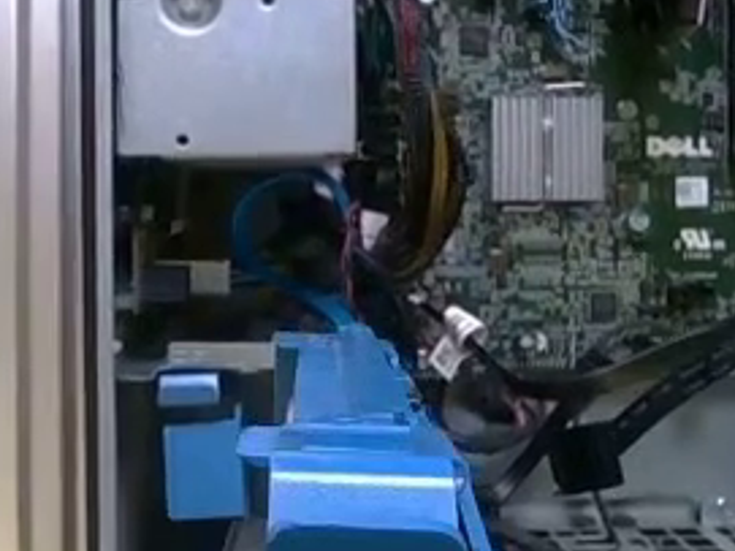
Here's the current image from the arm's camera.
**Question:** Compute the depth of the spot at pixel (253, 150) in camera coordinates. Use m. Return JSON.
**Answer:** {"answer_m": 0.277}

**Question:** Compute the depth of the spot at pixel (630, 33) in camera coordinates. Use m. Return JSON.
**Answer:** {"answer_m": 0.432}

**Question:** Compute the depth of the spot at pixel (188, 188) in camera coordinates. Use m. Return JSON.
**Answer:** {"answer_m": 0.356}

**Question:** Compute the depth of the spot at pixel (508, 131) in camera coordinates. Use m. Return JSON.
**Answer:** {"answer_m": 0.422}

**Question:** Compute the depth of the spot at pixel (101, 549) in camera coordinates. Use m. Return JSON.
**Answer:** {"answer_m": 0.278}

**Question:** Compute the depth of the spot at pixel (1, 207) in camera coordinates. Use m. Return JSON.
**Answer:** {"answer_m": 0.434}

